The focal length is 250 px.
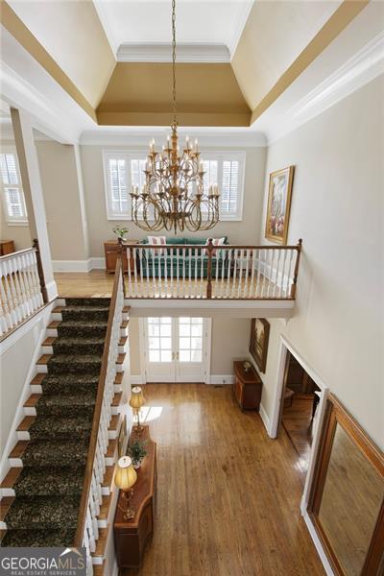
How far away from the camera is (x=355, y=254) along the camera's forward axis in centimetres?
242

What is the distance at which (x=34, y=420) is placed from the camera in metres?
3.10

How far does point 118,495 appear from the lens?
9.86 feet

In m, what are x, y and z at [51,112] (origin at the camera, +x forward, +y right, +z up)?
(3.80, -2.11, 2.63)

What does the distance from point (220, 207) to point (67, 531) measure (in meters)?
5.61

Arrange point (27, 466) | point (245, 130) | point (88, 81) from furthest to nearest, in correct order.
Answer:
point (245, 130) > point (88, 81) > point (27, 466)

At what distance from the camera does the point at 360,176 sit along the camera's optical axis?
237 centimetres

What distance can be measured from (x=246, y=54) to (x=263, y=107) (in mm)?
692

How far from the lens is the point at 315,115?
3207 mm

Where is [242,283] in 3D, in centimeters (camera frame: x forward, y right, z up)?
(468, 93, 8)

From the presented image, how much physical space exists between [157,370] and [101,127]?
5.35m

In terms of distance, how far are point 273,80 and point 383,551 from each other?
17.0 ft

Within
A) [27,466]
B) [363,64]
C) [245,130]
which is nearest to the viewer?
[363,64]

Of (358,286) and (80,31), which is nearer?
(358,286)

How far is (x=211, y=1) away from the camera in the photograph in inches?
119

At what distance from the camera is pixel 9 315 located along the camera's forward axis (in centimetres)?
292

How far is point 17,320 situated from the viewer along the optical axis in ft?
10.2

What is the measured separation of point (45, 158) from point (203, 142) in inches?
125

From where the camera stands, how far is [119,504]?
113 inches

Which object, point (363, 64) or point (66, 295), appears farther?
point (66, 295)

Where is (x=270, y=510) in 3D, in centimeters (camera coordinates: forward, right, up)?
(354, 109, -310)

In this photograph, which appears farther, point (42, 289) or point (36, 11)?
point (42, 289)

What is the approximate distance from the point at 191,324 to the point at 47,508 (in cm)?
398
